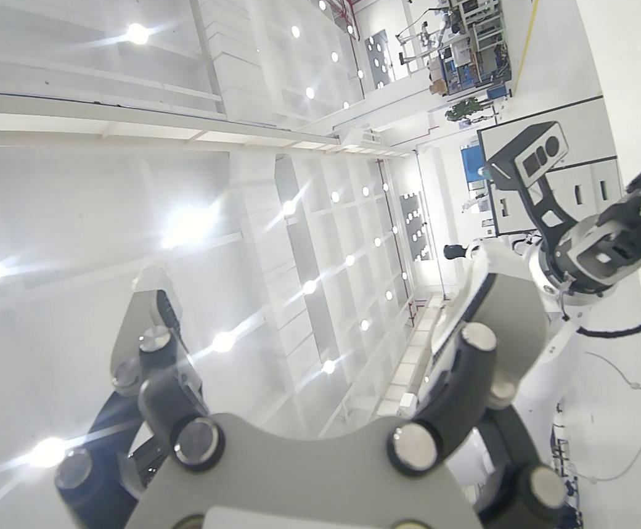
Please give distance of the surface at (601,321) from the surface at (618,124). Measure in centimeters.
Approximately 289 centimeters.
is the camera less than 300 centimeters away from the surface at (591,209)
Yes.
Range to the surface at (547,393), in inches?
Approximately 21 inches.
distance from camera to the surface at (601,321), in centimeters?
Approximately 258 centimeters.
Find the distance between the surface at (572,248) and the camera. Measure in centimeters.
Approximately 36 centimeters.
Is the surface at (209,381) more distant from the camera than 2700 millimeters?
Yes.
